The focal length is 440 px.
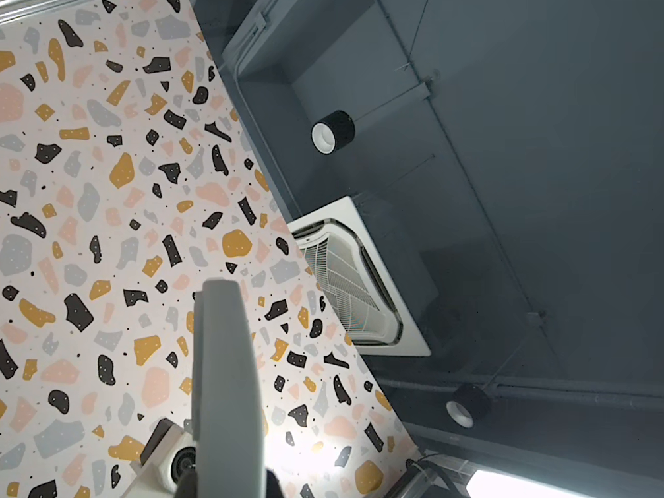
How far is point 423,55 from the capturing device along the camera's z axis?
9.143 ft

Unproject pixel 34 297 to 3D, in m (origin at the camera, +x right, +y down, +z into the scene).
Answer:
(-0.463, 0.073, 0.604)

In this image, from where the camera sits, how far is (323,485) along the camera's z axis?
0.865 m

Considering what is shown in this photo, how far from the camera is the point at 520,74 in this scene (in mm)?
2512

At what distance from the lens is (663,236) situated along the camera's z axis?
7.970 ft

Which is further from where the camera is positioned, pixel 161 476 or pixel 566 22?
pixel 566 22

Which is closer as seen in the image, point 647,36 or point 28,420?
point 28,420

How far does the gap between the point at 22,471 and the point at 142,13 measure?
749mm

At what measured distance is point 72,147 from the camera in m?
0.669

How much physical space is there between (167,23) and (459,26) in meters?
2.150

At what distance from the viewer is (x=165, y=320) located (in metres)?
0.739

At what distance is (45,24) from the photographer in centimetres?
65.1

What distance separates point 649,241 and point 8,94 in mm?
2673

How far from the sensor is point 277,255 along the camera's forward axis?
91.7 cm

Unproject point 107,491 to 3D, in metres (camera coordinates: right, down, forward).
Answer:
(-0.350, 0.356, 0.631)

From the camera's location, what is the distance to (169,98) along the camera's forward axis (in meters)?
0.792

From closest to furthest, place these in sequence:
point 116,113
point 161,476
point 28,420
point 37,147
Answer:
point 161,476, point 28,420, point 37,147, point 116,113

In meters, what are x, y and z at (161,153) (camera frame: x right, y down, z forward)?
(-0.318, -0.165, 0.775)

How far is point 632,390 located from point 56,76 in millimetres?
2424

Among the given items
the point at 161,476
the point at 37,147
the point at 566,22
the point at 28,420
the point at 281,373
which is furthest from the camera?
the point at 566,22

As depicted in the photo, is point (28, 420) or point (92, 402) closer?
point (28, 420)

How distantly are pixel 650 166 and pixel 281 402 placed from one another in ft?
7.076

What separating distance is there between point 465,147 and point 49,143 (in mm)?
2556
